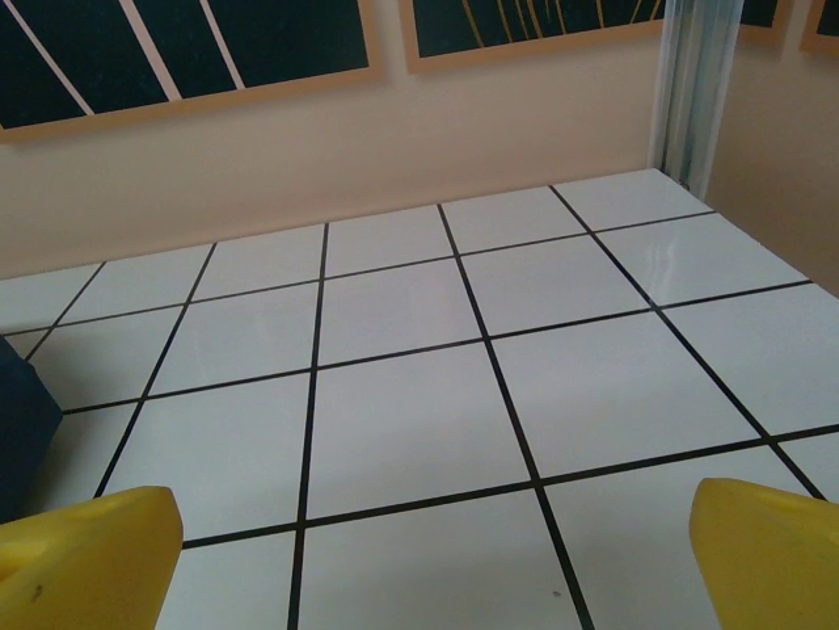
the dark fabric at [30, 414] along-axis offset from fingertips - 13 centimeters.
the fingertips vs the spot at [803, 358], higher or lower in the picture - Lower.
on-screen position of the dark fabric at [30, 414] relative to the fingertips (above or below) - Above.
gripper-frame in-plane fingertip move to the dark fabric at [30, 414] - Left: 19 centimeters, then down: 8 centimeters.
